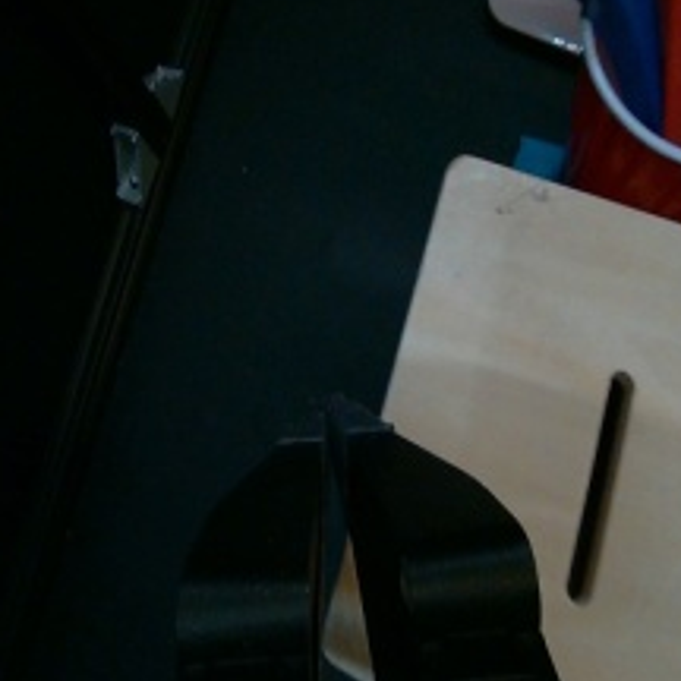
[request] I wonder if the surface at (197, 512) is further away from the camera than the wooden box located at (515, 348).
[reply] Yep
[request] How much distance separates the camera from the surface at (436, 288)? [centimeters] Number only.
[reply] 20.0
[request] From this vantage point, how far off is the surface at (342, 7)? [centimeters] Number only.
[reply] 38.7
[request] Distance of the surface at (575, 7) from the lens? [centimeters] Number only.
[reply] 35.7
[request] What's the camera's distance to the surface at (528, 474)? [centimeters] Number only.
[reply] 18.4
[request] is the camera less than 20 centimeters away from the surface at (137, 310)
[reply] Nope
